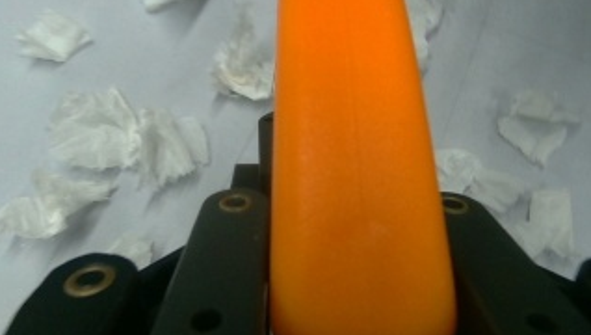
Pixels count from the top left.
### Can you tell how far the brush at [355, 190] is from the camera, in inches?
2.7 inches

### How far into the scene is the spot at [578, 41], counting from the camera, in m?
0.235 meters

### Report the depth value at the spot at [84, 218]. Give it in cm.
19.7 centimeters

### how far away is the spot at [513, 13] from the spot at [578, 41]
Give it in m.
0.040 meters

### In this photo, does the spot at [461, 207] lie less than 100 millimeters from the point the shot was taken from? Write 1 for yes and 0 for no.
1

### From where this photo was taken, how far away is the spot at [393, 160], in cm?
7.2 centimeters

